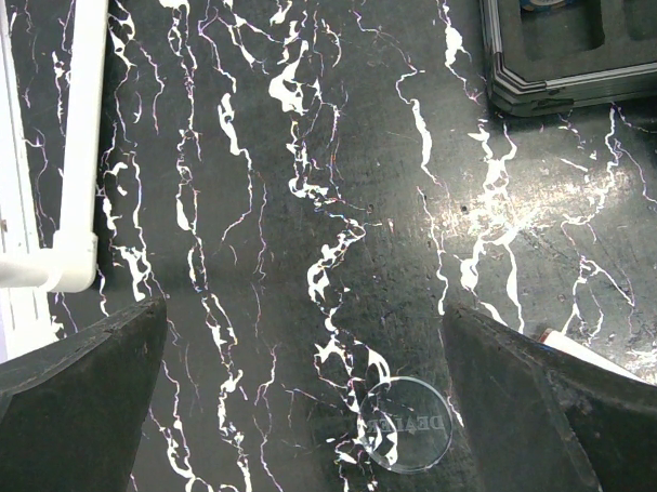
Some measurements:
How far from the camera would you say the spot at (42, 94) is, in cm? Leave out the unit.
42.5
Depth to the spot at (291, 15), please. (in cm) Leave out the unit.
36.9
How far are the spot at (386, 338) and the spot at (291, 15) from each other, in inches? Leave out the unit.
10.2
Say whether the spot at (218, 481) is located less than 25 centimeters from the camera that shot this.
no
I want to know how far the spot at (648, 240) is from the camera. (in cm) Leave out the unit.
29.5
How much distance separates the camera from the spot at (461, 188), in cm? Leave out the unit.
32.6
